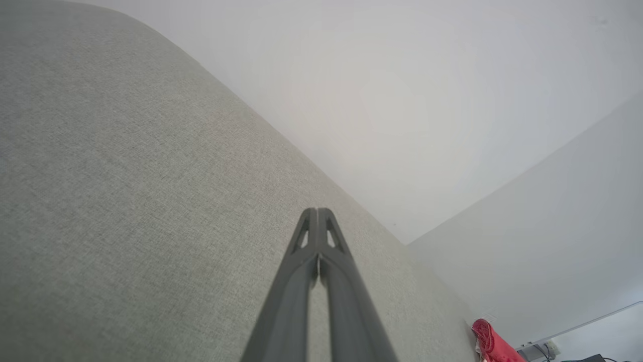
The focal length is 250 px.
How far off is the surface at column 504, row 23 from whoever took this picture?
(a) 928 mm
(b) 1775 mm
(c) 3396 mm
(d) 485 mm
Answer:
d
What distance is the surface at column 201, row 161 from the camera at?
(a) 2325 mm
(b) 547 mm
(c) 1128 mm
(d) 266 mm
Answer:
d
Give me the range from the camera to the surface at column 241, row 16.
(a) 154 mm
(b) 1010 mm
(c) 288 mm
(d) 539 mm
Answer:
d
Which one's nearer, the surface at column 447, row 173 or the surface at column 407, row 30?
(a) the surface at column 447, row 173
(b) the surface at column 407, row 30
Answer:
b
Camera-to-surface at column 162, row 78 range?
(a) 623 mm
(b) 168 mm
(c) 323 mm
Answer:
c
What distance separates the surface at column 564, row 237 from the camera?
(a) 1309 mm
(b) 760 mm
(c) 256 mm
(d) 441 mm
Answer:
b
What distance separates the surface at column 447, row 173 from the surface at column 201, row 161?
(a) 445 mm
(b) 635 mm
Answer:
b
